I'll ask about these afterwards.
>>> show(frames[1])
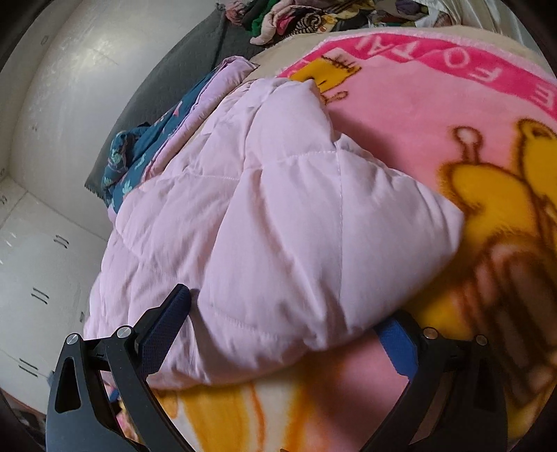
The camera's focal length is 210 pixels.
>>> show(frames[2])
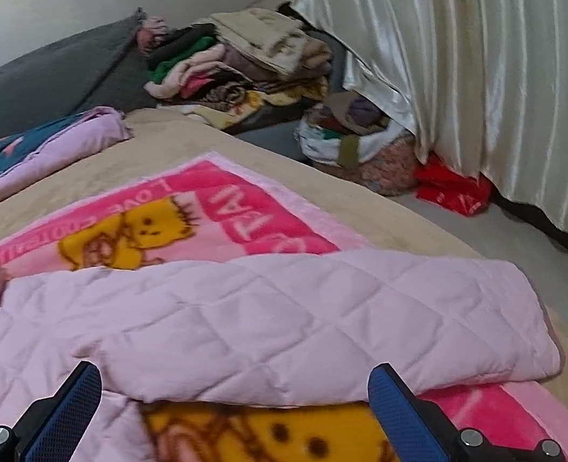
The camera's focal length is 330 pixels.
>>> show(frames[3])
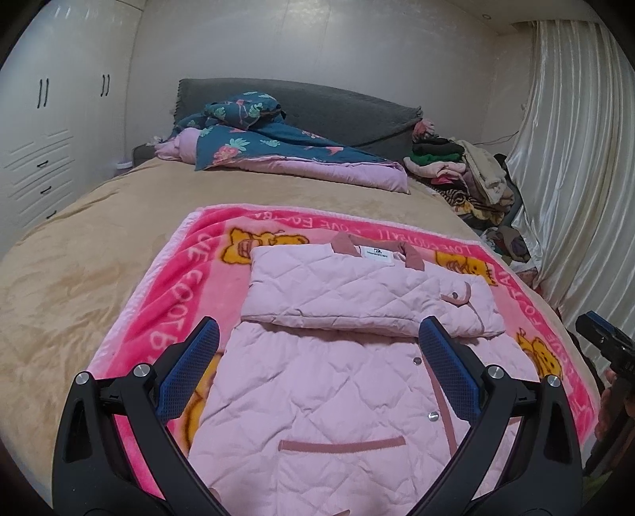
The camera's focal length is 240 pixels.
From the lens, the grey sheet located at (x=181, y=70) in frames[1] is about 128 centimeters away.
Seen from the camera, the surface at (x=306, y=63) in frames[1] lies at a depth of 37 centimeters.
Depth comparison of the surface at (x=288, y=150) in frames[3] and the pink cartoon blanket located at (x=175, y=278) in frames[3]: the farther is the surface at (x=288, y=150) in frames[3].
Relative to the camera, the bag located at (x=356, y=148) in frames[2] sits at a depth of 134 centimeters.
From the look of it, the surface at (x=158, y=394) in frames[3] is 6 centimeters from the camera.
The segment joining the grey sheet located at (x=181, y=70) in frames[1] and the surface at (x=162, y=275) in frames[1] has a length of 191 centimeters.
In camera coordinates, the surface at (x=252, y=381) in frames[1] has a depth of 13 centimeters.
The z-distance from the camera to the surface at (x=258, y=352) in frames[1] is 9 centimeters.
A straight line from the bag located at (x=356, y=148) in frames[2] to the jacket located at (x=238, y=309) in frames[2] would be 121 centimeters long.
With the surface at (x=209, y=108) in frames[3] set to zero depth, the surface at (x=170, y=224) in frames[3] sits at -64 centimeters.
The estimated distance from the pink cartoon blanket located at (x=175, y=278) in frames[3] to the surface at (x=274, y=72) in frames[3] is 211 centimeters.
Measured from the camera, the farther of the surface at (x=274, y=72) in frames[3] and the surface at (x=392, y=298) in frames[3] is the surface at (x=274, y=72) in frames[3].
